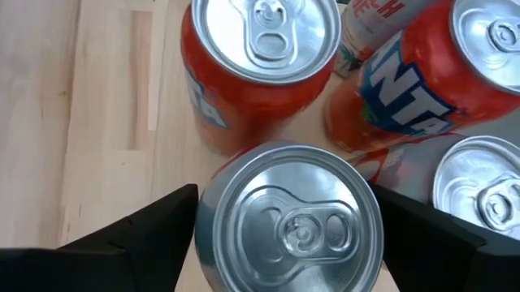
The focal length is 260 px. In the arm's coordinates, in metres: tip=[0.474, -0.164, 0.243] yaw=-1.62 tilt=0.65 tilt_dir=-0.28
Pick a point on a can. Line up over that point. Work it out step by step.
Can: at (289, 219)
Spot straight below the gripper: (283, 192)
Error right in the image ~ -0.005 m, after correcting for the viewing angle (in raw pixels, the point is right of the landing spot)
Error up in the image ~ -0.011 m
Image right, in the arm's axes = (cos(yaw), sin(yaw)) = (cos(-1.62), sin(-1.62)) = (-0.049, -0.999)
Image up, in the arm's axes = (-sin(yaw), cos(yaw)) = (0.999, -0.049)
Move = error right * image right + error up * image up = -0.005 * (-0.049, -0.999) + (-0.011) * (0.999, -0.049) = (-0.011, 0.006) m
Goal = tip + move = (0.474, -0.164) + (-0.011, 0.006) = (0.463, -0.158) m
Distance to move = sqrt((-0.011)**2 + 0.006**2) = 0.013 m
Already lined up (within 0.02 m)? 0.013 < 0.02, so yes
